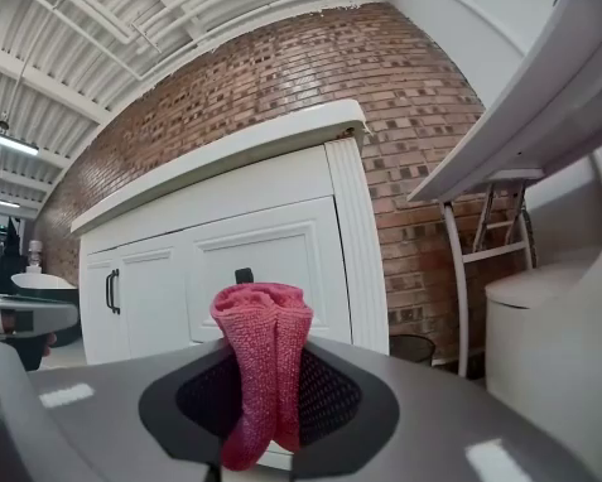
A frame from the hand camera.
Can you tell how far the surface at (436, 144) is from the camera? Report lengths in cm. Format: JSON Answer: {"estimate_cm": 69.7}
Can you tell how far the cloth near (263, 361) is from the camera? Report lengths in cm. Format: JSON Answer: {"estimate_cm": 7.8}
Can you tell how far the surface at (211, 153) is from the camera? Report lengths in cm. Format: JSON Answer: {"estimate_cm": 29.8}
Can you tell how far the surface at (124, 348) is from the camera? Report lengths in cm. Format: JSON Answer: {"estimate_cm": 34.3}
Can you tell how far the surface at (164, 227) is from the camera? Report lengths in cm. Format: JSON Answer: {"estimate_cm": 35.3}
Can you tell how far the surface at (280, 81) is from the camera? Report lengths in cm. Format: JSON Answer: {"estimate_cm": 87.0}
